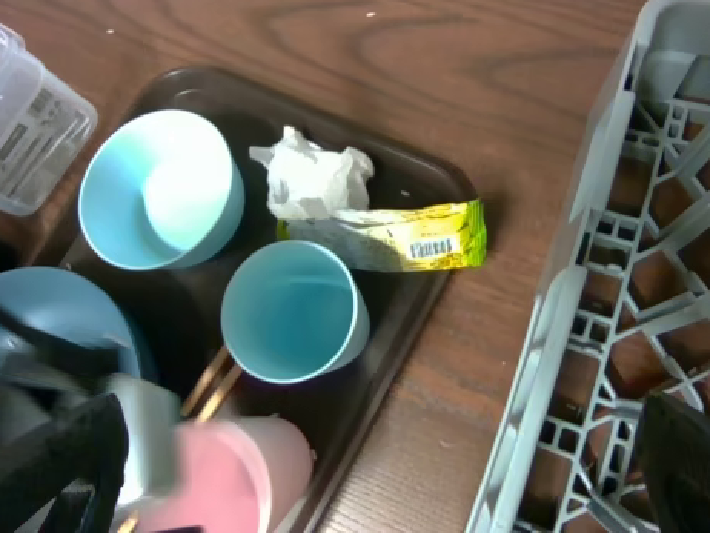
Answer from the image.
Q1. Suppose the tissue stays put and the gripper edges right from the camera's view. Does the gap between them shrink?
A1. no

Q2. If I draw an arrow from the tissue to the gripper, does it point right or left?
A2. right

